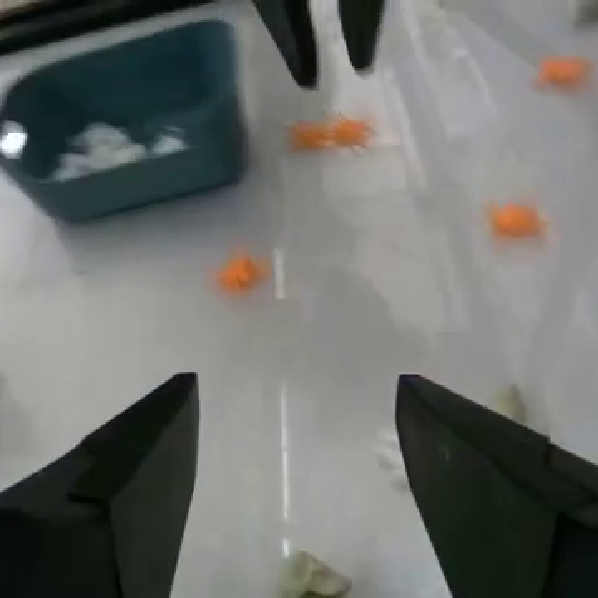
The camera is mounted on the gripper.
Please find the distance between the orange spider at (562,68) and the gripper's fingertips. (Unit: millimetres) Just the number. 313
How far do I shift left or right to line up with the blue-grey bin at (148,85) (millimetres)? left by 80
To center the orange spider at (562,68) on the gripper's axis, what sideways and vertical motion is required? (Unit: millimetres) right by 174 / up by 79
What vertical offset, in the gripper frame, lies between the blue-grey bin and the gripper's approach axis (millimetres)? up by 70
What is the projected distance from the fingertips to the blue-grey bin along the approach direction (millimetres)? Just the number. 293
